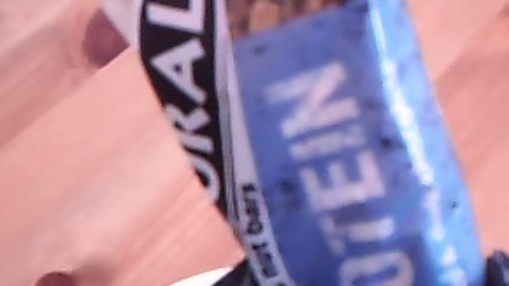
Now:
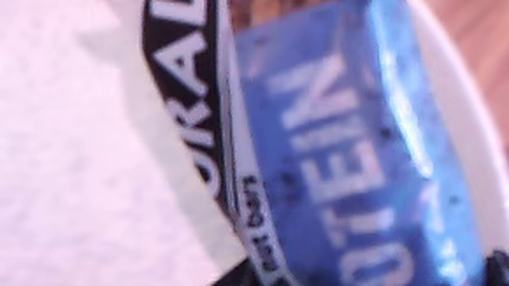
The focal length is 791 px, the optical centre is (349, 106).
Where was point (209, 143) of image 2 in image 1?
moved
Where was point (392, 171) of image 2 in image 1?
moved
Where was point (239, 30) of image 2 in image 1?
moved
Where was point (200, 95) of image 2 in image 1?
moved
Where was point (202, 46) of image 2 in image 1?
moved
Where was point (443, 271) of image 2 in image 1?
moved
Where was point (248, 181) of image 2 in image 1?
moved
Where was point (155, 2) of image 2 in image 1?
moved
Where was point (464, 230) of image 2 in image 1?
moved
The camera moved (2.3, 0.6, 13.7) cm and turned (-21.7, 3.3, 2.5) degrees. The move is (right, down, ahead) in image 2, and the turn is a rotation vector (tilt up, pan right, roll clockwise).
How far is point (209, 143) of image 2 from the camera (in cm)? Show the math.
Match in image 1: it moved, so can't triangulate
Depth by eye ≈ 11.1 cm
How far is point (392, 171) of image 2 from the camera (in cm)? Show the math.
Match in image 1: it moved, so can't triangulate
Depth by eye ≈ 10.7 cm
